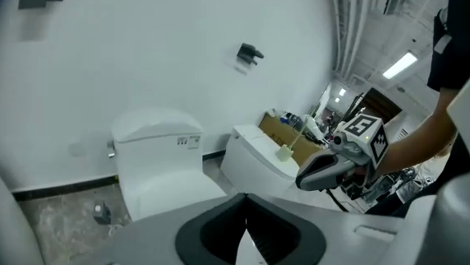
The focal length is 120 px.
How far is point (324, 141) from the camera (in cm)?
147.4
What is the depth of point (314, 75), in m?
2.274
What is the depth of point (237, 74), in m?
0.921
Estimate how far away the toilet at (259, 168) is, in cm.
102.8
